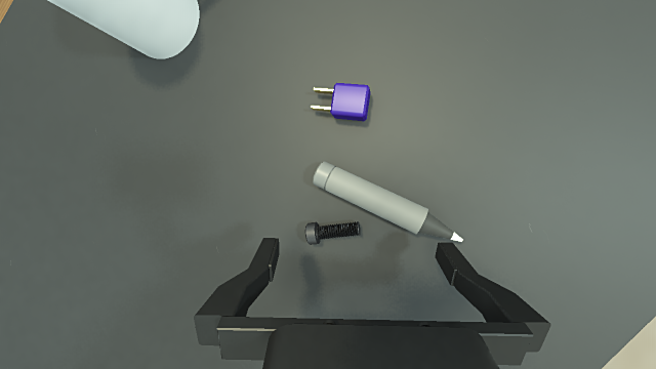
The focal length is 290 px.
Tell me the distance from the camera to the marker at 380,202. Answer in a sentence.
Answer:
The camera is separated from the marker at 380,202 by 18.7 cm.
Tell me the distance from the camera to the bolt at 330,232. Answer in a sentence.
Answer:
The camera is separated from the bolt at 330,232 by 20.0 cm.
Tell me the distance from the camera to the plug at 346,101. Answer in a sentence.
Answer:
The camera is separated from the plug at 346,101 by 19.7 cm.
Tell me the distance from the camera to the spot at pixel 361,272. Answer in a sentence.
Answer:
The camera is separated from the spot at pixel 361,272 by 20.7 cm.
Tell me the distance from the camera to the spot at pixel 151,49. Answer in a sentence.
Answer:
The camera is separated from the spot at pixel 151,49 by 23.2 cm.
Tell me the distance from the camera to the spot at pixel 11,148. Answer in a sentence.
Answer:
The camera is separated from the spot at pixel 11,148 by 28.3 cm.
